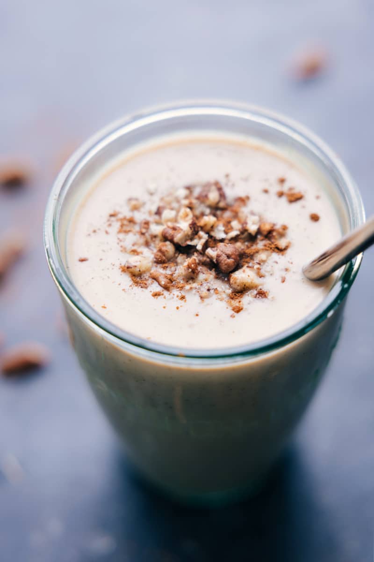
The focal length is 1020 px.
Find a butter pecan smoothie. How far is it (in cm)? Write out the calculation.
Position in the image: (202, 286)
Endpoints: (199, 107), (204, 500)
Apparent size = √((204 − 199)² + (500 − 107)²) = 393 px
Real size ≈ 11.1 cm
Distance = focal length × real size ÷ apparent size = 1020 × 11.1 ÷ 393 = 28.8 cm
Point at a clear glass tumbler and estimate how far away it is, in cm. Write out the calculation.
Position in the image: (201, 388)
Endpoints: (193, 105), (207, 501)
Apparent size = √((207 − 193)² + (501 − 105)²) = 396 px
Real size ≈ 11.2 cm
Distance = focal length × real size ÷ apparent size = 1020 × 11.2 ÷ 396 = 28.8 cm
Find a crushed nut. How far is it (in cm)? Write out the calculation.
Position in the image: (200, 244)
Endpoints: (106, 228), (286, 247)
Apparent size = √((286 − 106)² + (247 − 228)²) = 181 px
Real size ≈ 5.1 cm
Distance = focal length × real size ÷ apparent size = 1020 × 5.1 ÷ 181 = 28.7 cm
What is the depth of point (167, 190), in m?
0.302
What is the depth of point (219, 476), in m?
0.319
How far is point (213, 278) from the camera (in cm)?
27.7
